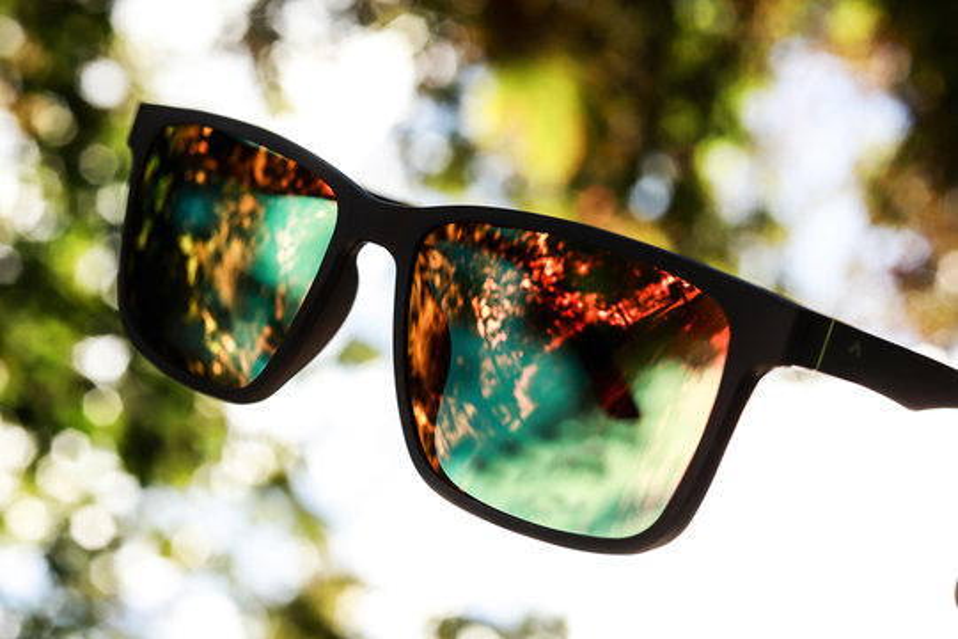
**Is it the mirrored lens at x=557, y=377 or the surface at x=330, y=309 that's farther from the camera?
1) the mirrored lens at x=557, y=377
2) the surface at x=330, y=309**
2) the surface at x=330, y=309

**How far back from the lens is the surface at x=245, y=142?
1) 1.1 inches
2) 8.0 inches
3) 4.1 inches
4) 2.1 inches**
2) 8.0 inches

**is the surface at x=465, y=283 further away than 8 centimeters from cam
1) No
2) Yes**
2) Yes

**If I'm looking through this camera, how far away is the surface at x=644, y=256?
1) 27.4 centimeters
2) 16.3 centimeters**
2) 16.3 centimeters

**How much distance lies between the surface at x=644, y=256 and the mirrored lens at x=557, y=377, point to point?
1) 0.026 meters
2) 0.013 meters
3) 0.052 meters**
1) 0.026 meters

